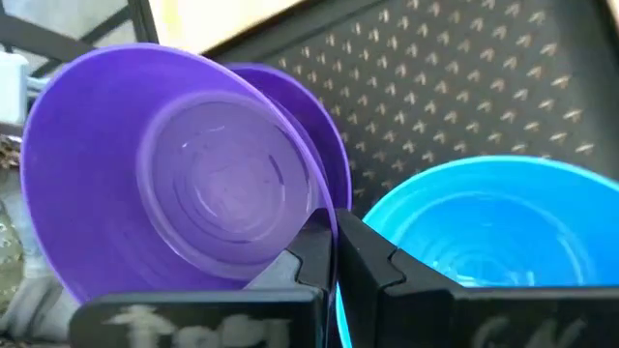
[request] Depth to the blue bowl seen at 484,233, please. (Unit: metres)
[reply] Somewhere near 0.145 metres.
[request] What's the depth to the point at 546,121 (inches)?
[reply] It's about 5.7 inches away.
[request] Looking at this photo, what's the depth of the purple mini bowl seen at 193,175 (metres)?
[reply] It's roughly 0.148 metres from the lens.
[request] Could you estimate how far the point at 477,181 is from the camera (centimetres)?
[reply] The point at 477,181 sits about 12.5 centimetres away.
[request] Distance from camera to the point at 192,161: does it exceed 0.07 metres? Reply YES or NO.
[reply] YES
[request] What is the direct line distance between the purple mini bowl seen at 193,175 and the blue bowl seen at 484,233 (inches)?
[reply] Best guess: 5.4 inches.
